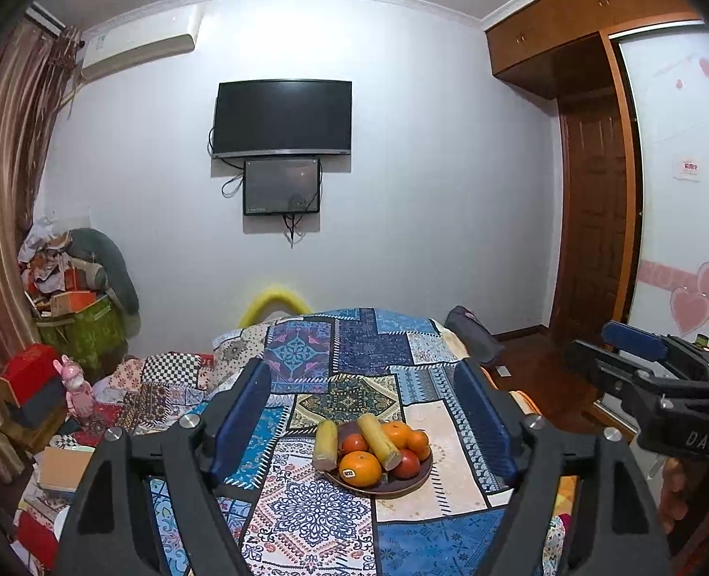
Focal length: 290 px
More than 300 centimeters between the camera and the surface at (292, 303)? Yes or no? No.
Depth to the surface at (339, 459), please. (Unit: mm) 414 millimeters.
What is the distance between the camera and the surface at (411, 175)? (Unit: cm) 158.2 centimeters.
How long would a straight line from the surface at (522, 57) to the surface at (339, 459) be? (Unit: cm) 218.7 centimeters.
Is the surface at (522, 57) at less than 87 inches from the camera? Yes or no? Yes.
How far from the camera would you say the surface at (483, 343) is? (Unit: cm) 163.6 centimeters.
